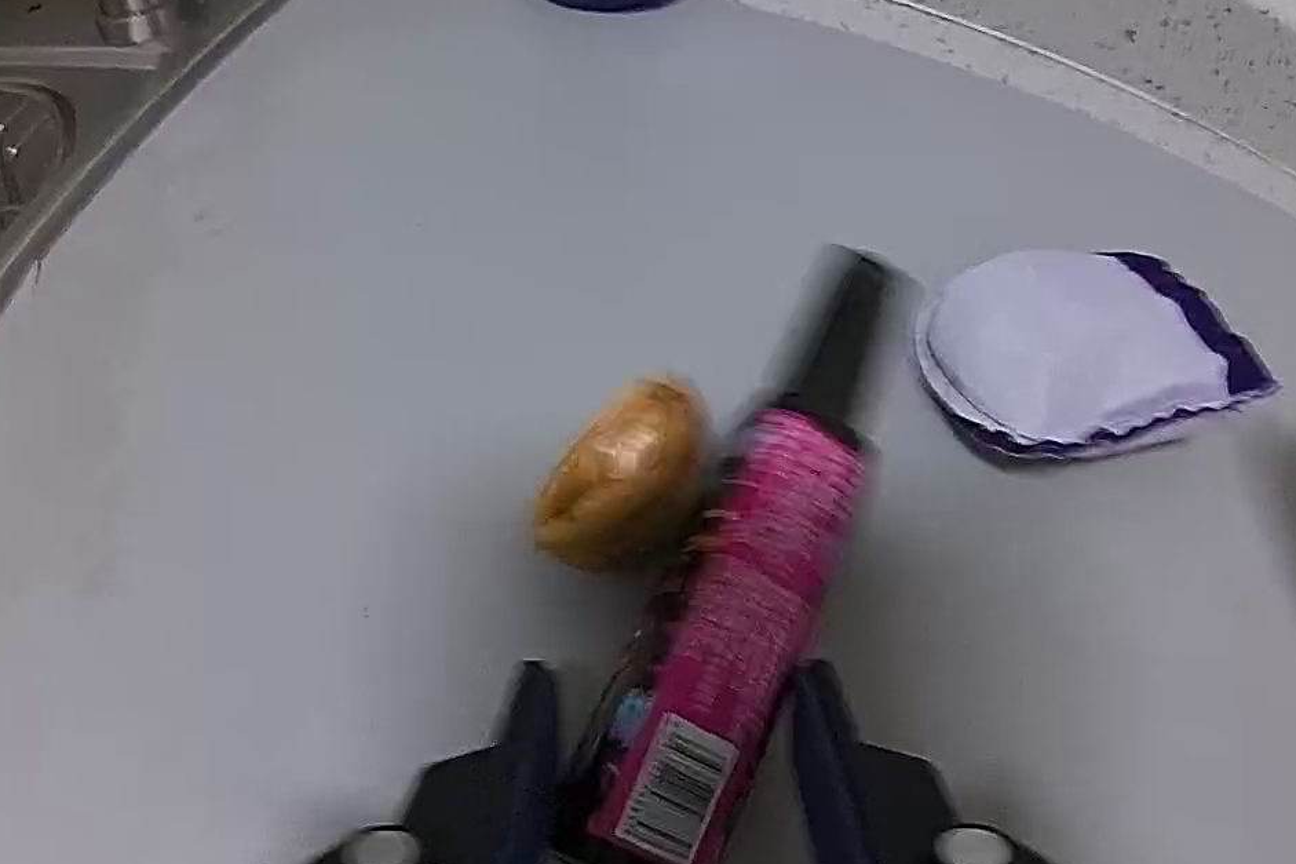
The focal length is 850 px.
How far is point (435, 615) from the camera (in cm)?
13.7
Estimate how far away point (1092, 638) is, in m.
0.152
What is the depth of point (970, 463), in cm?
16.8
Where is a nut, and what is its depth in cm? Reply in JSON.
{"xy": [620, 470], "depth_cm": 13.8}
